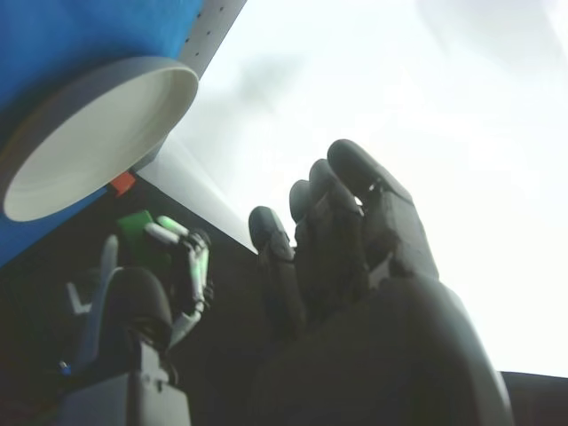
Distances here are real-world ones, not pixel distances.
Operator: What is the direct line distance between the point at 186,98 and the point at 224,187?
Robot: The point at 186,98 and the point at 224,187 sit about 0.227 m from each other.
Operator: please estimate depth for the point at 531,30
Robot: The image puts the point at 531,30 at a depth of 0.254 m.
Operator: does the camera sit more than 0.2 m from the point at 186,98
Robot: yes
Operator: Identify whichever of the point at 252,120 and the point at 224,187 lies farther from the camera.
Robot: Of the point at 252,120 and the point at 224,187, the more distant from the viewpoint is the point at 224,187.
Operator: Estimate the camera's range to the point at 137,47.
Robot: The point at 137,47 lies at roughly 0.201 m from the camera.
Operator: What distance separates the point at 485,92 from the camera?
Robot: Seen from the camera, the point at 485,92 lies at a depth of 0.299 m.
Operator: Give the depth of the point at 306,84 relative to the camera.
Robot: Along the camera's viewing axis, the point at 306,84 is 0.347 m out.
